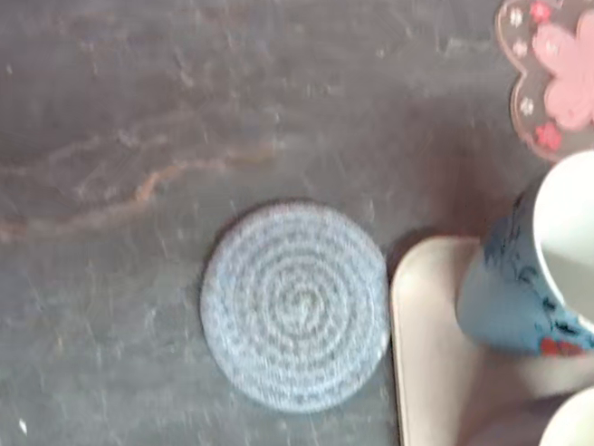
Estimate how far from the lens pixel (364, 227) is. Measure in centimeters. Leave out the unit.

35

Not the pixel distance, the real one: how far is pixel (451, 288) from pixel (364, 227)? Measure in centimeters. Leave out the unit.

6

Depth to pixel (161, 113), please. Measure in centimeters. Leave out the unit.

35

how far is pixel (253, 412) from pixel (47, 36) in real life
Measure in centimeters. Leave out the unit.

22

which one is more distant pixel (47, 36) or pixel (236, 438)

pixel (47, 36)

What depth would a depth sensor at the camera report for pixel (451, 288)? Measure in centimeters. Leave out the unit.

35

